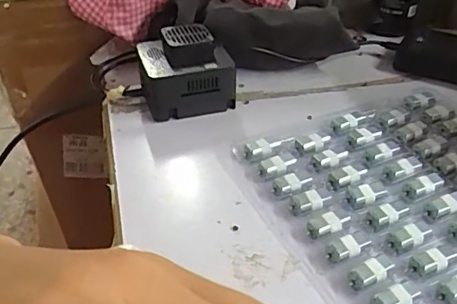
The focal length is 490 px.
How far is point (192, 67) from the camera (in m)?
0.42
